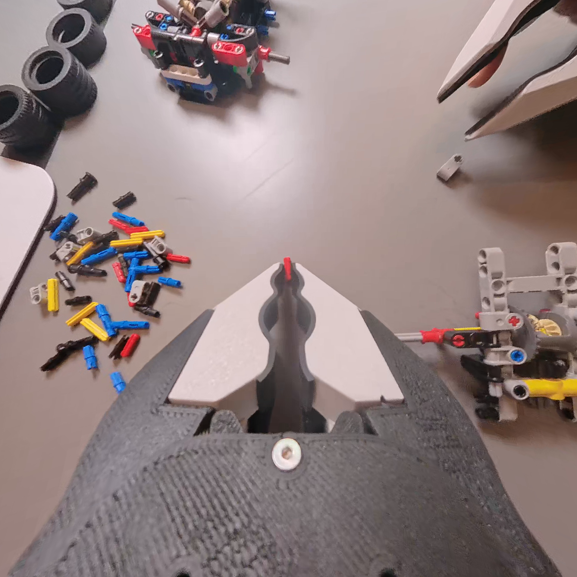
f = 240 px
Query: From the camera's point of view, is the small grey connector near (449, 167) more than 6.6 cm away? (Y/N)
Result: Y.
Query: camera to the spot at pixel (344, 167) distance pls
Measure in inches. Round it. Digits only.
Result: 7
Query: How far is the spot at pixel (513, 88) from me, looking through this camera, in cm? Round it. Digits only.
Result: 16
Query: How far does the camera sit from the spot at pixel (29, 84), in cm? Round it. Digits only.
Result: 18
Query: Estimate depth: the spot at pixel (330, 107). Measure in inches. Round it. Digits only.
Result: 7
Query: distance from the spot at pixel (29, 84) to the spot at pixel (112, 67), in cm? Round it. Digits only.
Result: 6
